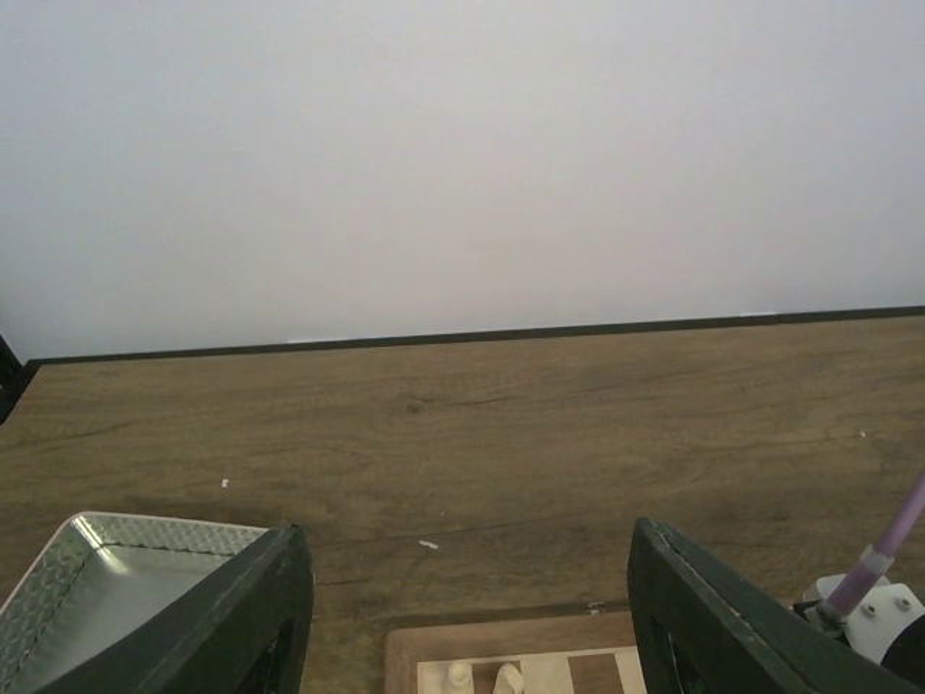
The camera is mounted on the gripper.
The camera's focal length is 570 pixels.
vertical error from the tool axis to the shallow metal tray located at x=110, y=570, wrist view:
Down: 25 cm.
the board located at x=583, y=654 sideways correction:
Right: 7 cm.
the board distance to camera:
36 cm.
Image-frame vertical shift to point the fingers at the board:
Down.
end effector approach distance the shallow metal tray:
24 cm.
